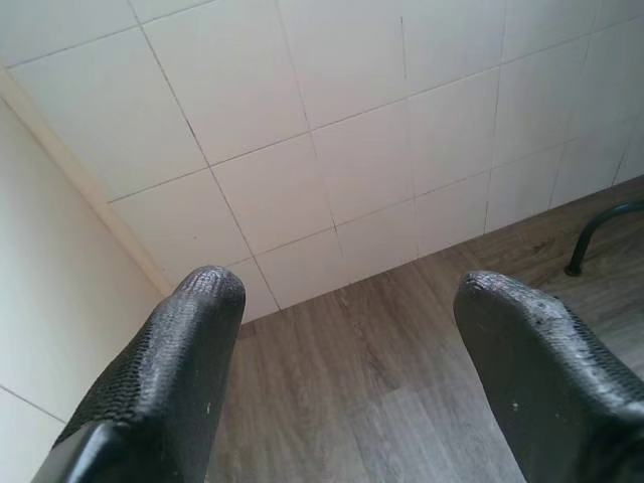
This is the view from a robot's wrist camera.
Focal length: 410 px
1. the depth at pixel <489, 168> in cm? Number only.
94.5
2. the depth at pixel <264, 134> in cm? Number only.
74.3
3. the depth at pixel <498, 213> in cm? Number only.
106.0
